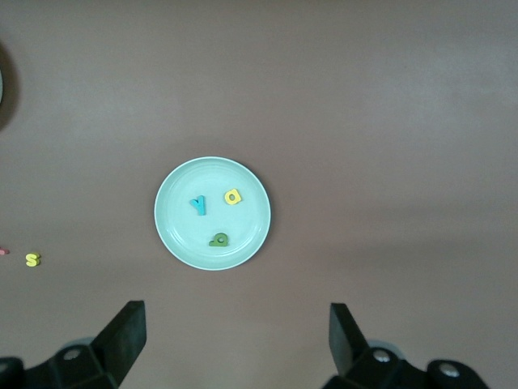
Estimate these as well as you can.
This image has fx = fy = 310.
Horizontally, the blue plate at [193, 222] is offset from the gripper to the left.
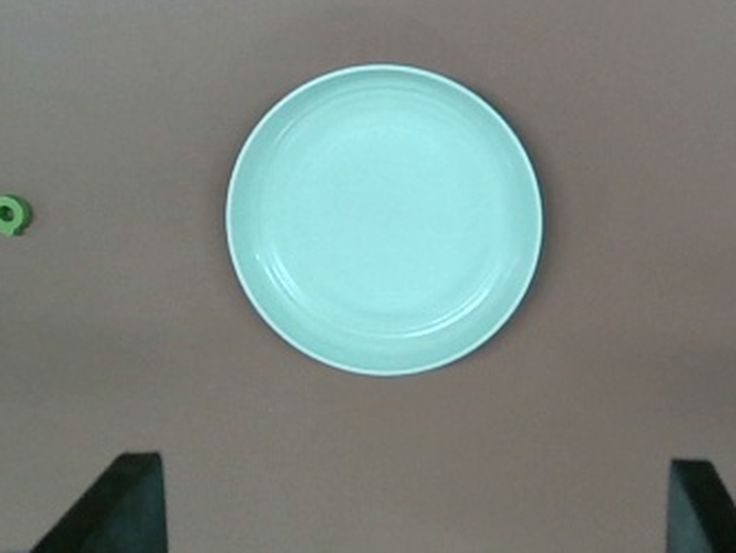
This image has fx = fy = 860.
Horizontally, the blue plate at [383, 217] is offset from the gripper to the left.
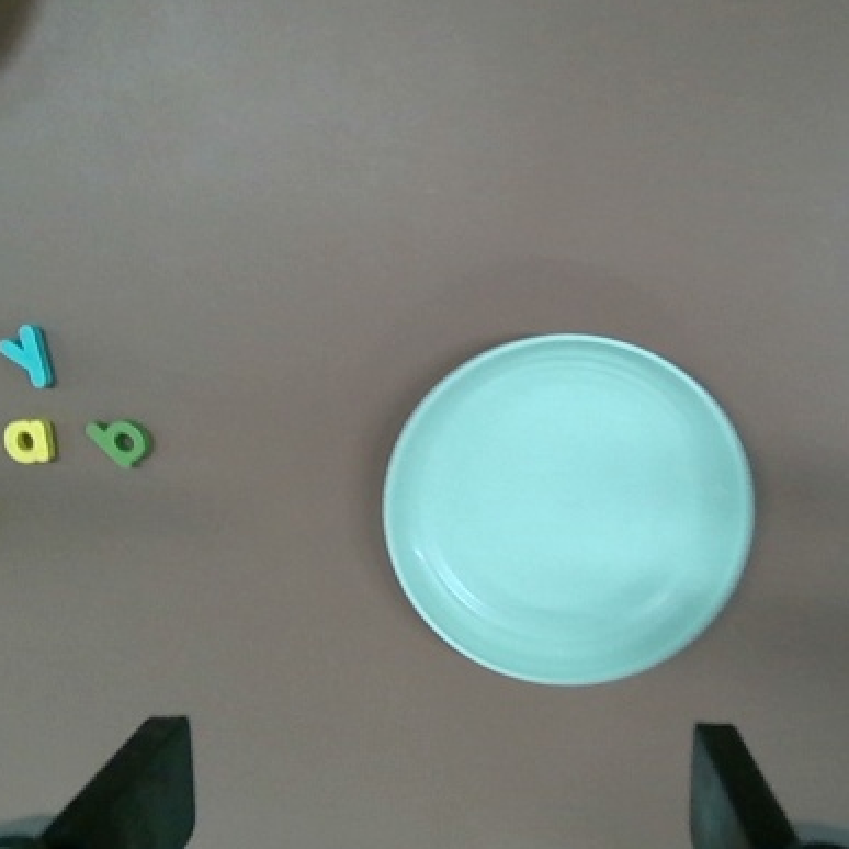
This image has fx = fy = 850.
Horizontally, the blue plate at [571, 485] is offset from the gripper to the right.
